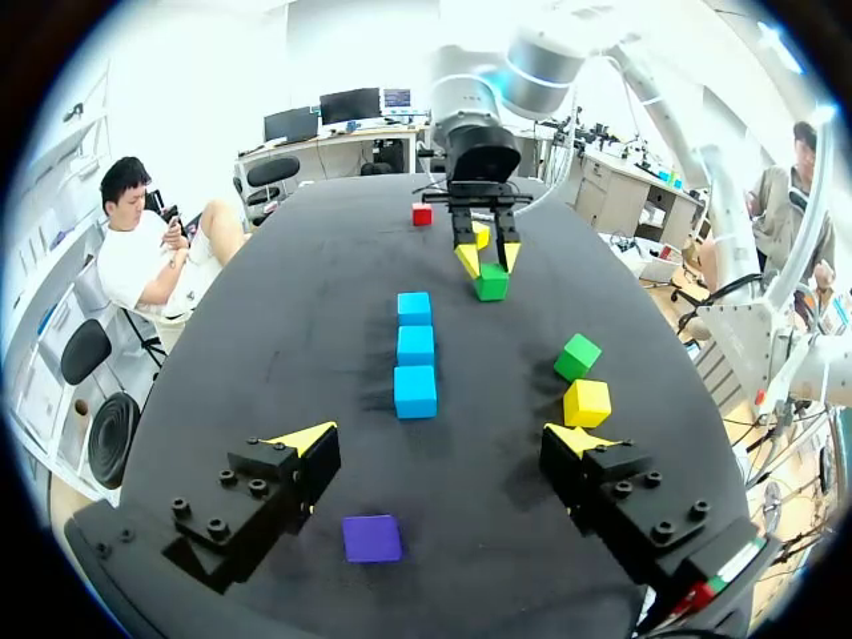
Q1. How far should the jaws open to grab the blue cube @ (416, 392) (centimeters)?
A1. 3.0 centimeters.

Q2. Which one is farther, camera-wise: the yellow cube @ (587, 406) or the green cube @ (581, 353)?
A2. The green cube.

